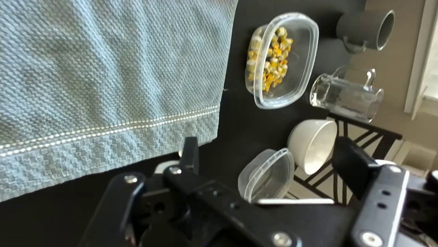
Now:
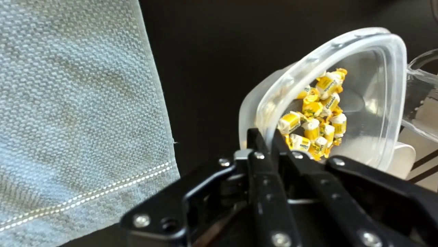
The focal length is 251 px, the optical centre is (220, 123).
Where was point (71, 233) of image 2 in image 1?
[145, 152]
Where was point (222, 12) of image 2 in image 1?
[265, 12]
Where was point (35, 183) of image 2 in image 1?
[150, 93]
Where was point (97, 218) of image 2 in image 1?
[165, 142]
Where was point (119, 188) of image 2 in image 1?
[186, 118]
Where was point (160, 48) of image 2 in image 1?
[236, 23]
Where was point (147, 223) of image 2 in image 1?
on the gripper
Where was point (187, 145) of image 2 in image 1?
[229, 96]
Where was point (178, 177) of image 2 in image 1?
[218, 120]
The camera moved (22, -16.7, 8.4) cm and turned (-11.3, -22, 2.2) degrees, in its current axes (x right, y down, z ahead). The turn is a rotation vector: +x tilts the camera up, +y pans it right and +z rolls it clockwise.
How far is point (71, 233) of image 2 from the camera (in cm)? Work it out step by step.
Same point in image 1: (145, 152)
Lens distortion: small
With the camera's turn undone = (145, 152) rotated by (11.3, 22, -2.2) degrees = (244, 102)
Disparity in x = 244 - 71 = 173 px
Pixels from centre = 244 - 220 = 24 px
Depth = (focal length * move right - pixels from centre * move ahead) / disparity = (251 * 22 - 24 * 8.4) / 173 = (5522 - 201.6) / 173 = 5320.4 / 173 = 30.8 cm
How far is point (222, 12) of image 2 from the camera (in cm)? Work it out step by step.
Same point in image 1: (265, 12)
Lens distortion: small
With the camera's turn undone = (265, 12) rotated by (11.3, 22, -2.2) degrees = (386, -86)
Disparity in x = 386 - 222 = 164 px
Pixels from centre = 386 - 220 = 166 px
Depth = (focal length * move right - pixels from centre * move ahead) / disparity = (251 * 22 - 166 * 8.4) / 164 = (5522 - 1394.4) / 164 = 4127.6 / 164 = 25.2 cm
